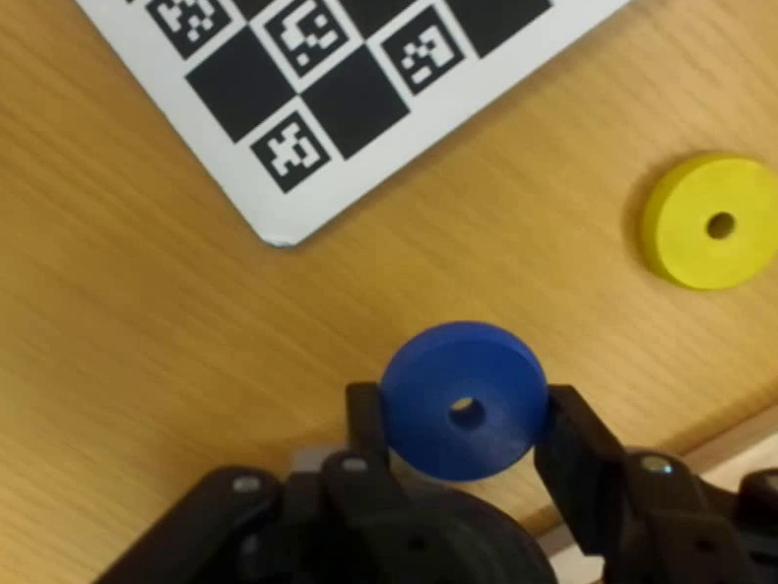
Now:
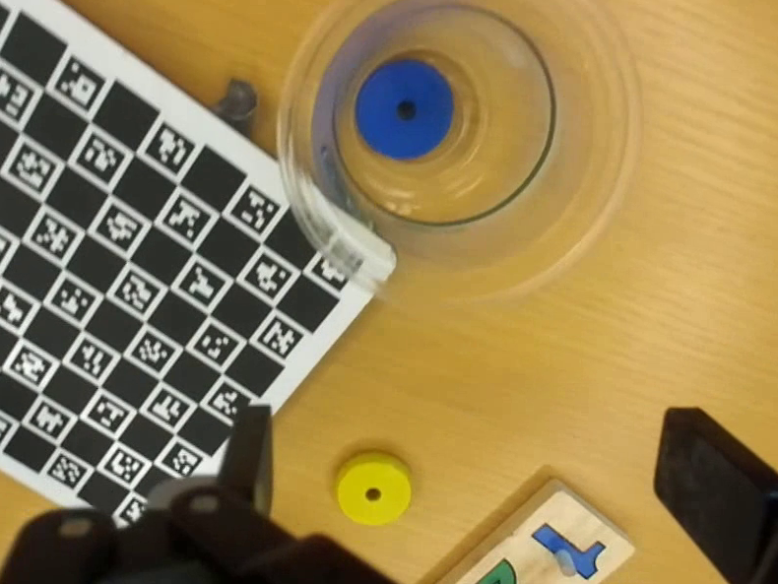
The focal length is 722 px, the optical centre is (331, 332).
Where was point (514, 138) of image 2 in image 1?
out of view
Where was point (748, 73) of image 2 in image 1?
out of view
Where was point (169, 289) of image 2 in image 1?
out of view
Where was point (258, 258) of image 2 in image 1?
out of view
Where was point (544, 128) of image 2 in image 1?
out of view
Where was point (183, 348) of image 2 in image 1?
out of view
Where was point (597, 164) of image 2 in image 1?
out of view
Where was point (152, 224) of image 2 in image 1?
out of view
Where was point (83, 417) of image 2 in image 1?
out of view
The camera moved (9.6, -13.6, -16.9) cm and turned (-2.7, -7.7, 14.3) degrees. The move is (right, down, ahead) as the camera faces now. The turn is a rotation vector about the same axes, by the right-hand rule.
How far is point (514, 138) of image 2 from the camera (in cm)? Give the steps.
In image 1: out of view, so can't triangulate
Depth by eye ≈ 28.7 cm
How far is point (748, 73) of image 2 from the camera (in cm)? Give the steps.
In image 1: out of view, so can't triangulate
Depth by eye ≈ 27.7 cm
